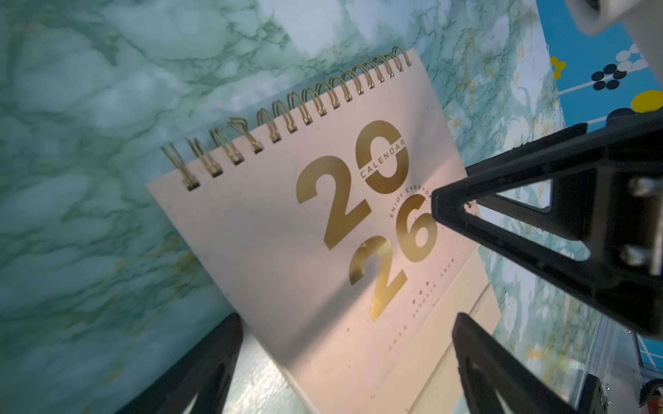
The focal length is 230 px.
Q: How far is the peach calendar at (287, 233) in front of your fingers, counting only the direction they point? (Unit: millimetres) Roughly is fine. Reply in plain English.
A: The along-axis distance from the fingertips to the peach calendar at (287, 233) works out to 19 mm.
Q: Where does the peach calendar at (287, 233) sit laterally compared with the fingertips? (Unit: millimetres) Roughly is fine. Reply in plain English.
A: The horizontal offset in the image from the tool tip to the peach calendar at (287, 233) is 23 mm left.
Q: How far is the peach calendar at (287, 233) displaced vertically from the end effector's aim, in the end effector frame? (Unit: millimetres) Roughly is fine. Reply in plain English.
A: On the wrist cam picture, the peach calendar at (287, 233) is away from where the fingers aim, vertically, by 30 mm up.
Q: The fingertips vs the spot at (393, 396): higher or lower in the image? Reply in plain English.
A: The fingertips are higher in the image.
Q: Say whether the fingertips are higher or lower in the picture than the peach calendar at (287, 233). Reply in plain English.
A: In the picture, the fingertips appear lower than the peach calendar at (287, 233).
